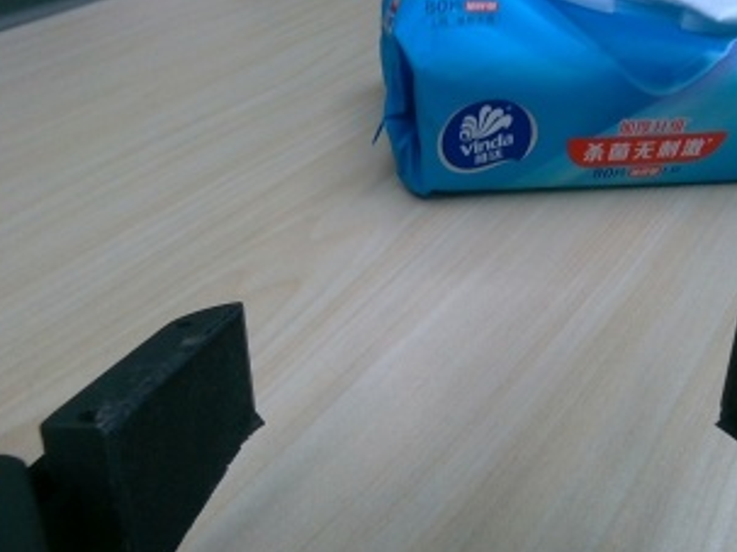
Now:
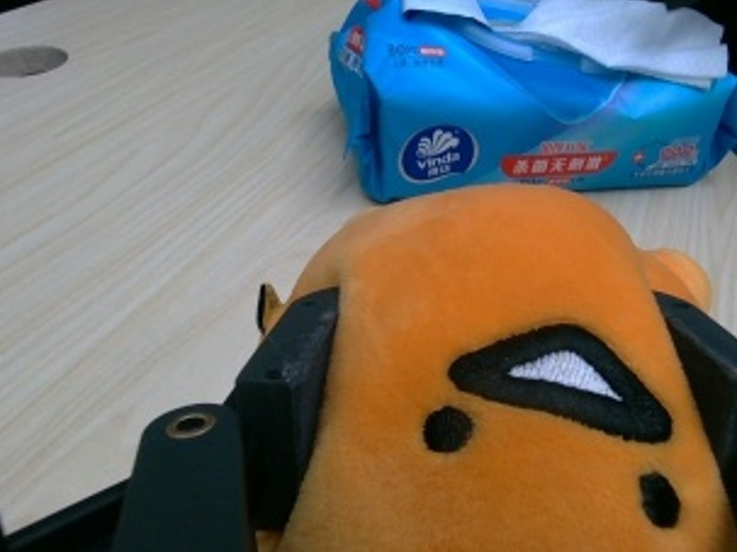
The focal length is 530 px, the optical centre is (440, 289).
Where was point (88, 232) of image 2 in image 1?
[297, 98]
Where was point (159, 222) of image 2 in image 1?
[352, 95]
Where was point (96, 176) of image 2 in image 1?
[306, 62]
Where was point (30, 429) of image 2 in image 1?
[247, 218]
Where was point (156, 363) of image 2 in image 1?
[341, 188]
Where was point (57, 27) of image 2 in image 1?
out of view
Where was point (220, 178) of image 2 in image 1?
hidden
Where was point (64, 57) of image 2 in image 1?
out of view
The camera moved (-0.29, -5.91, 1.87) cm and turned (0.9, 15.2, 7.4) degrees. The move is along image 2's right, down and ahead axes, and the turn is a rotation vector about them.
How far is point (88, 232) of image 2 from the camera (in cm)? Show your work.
Same point in image 1: (297, 98)
Lens distortion: small
Without the rotation = (297, 98) rotated by (-0.9, -15.2, -7.4) degrees = (105, 116)
Parallax in y = 116 − 232 = -116 px
Pixels from centre = 116 − 289 = -173 px
Depth = (focal length × move down − pixels from centre × move ahead) / parallax = (530 × (-5.91) − (-173) × 1.87) / (-116) = (-3132.3 − (-323.51)) / (-116) = -2808.79 / (-116) = 24.2 cm
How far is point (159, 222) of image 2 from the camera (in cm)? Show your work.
Same point in image 1: (352, 95)
Lens distortion: small
Without the rotation = (352, 95) rotated by (-0.9, -15.2, -7.4) degrees = (171, 111)
Parallax in y = 111 − 222 = -111 px
Pixels from centre = 111 − 289 = -178 px
Depth = (focal length × move down − pixels from centre × move ahead) / parallax = (530 × (-5.91) − (-178) × 1.87) / (-111) = (-3132.3 − (-332.86)) / (-111) = -2799.44 / (-111) = 25.2 cm
